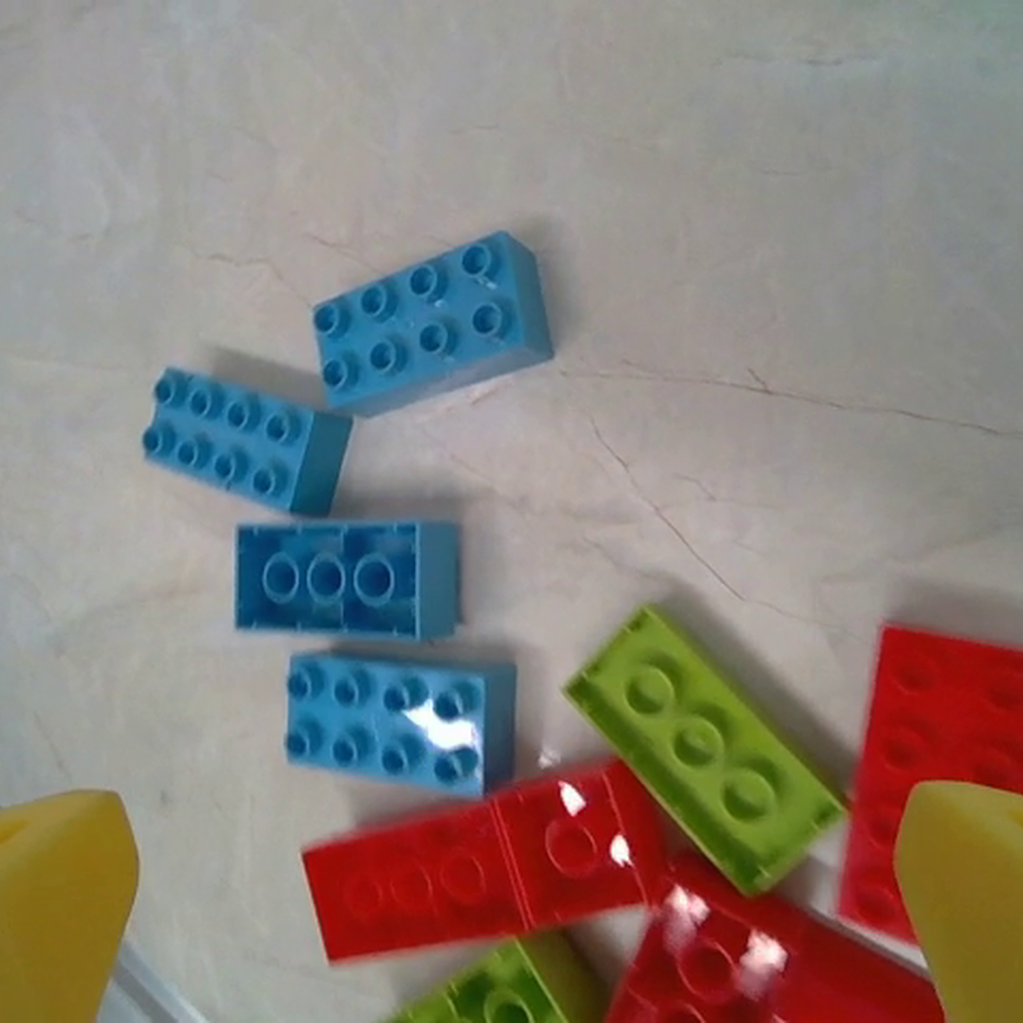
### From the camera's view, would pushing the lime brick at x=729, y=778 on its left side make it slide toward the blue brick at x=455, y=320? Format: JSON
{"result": "no"}

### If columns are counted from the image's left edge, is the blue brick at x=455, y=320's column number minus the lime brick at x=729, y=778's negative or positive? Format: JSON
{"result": "negative"}

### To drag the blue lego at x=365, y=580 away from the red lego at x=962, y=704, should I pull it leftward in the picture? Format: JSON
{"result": "yes"}

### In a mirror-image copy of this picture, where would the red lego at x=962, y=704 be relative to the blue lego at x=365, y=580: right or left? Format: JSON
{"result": "left"}

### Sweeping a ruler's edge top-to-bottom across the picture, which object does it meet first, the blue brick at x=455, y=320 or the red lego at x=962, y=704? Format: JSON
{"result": "the blue brick"}

